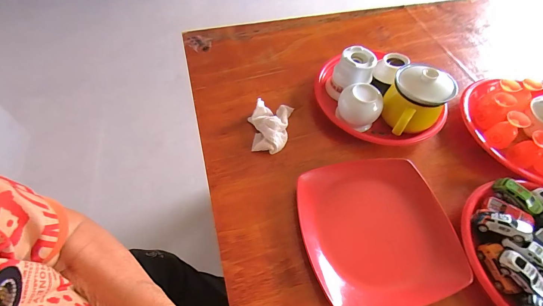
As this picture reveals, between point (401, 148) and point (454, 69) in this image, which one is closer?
point (401, 148)

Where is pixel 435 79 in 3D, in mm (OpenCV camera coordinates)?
(258, -116, 448)

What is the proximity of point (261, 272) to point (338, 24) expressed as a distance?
60.6 centimetres

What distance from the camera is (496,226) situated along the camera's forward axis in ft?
1.26

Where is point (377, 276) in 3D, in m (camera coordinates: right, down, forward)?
(0.138, 0.162, 0.373)

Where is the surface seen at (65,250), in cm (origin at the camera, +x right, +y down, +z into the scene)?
(-20.3, 9.6, 28.1)

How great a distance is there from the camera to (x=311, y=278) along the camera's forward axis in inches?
14.77

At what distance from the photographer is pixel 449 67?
634 millimetres

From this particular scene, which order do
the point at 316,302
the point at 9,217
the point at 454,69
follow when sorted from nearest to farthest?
the point at 9,217 < the point at 316,302 < the point at 454,69

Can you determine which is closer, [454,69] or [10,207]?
[10,207]

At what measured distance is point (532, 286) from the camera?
34.6 centimetres

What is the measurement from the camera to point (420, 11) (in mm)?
759

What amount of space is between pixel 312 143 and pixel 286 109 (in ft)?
0.26

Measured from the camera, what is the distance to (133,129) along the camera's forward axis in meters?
1.24

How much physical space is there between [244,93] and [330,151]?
0.669ft

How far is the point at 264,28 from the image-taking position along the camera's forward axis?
0.68 metres

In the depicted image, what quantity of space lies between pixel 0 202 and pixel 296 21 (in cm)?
66.6

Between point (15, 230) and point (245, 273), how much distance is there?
245mm

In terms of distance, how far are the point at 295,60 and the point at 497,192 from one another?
1.433ft

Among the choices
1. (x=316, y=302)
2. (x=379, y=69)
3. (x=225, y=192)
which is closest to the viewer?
(x=316, y=302)

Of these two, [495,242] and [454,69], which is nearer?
[495,242]

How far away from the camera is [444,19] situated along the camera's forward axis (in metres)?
0.75

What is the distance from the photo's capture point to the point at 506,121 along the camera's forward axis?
0.48 m
